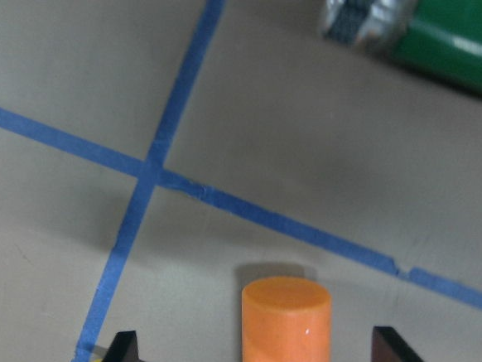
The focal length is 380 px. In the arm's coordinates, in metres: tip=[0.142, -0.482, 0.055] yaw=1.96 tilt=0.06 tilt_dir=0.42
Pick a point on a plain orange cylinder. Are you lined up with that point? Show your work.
Plain orange cylinder: at (286, 332)
Going straight down, the gripper lands at: (244, 294)
Error right in the image ≈ 0.020 m
Error up in the image ≈ -0.016 m
Image right, in the arm's axes = (cos(yaw), sin(yaw)) = (cos(1.96), sin(1.96)) = (-0.379, 0.925)
Image up, in the arm's axes = (-sin(yaw), cos(yaw)) = (-0.925, -0.379)
Move = error right × image right + error up × image up = 0.020 × (-0.379, 0.925) + (-0.016) × (-0.925, -0.379) = (0.007, 0.025) m
New position = tip + move = (0.142, -0.482) + (0.007, 0.025) = (0.149, -0.457) m
Distance to move = √(0.007² + 0.025²) = 0.026 m
Lined up (within 0.02 m)? 0.026 ≥ 0.02, so no
